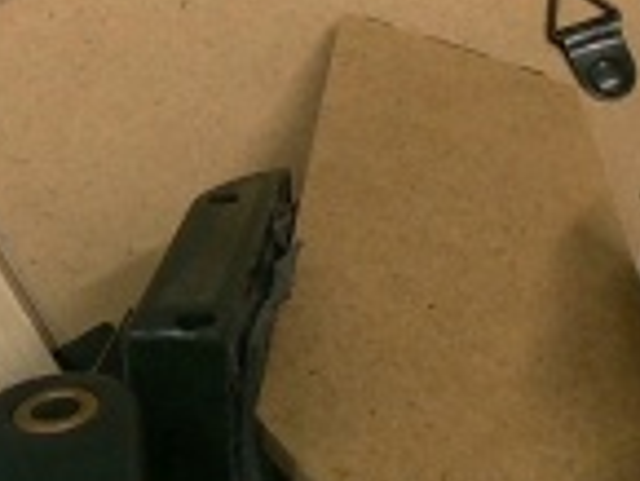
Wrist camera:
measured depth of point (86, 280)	10.8 centimeters.
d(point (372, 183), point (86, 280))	3.4 centimeters.
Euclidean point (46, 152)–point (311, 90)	3.2 centimeters.
